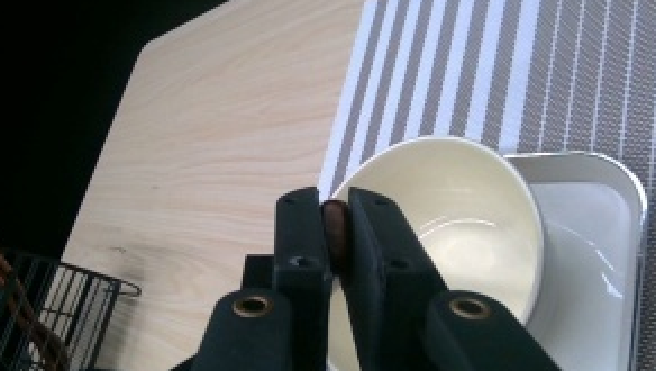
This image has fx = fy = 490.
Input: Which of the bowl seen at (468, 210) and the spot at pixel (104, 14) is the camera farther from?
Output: The spot at pixel (104, 14)
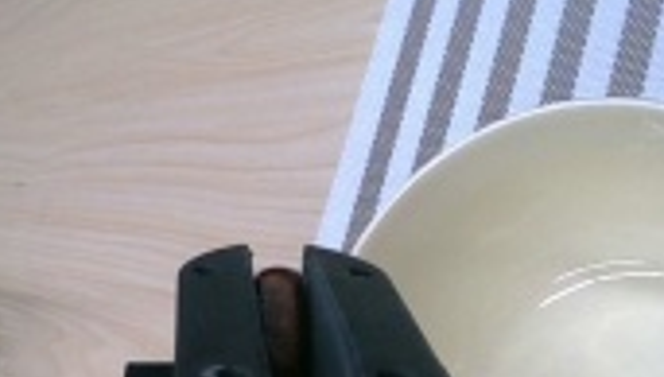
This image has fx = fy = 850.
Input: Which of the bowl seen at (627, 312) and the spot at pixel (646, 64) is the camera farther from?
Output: The spot at pixel (646, 64)
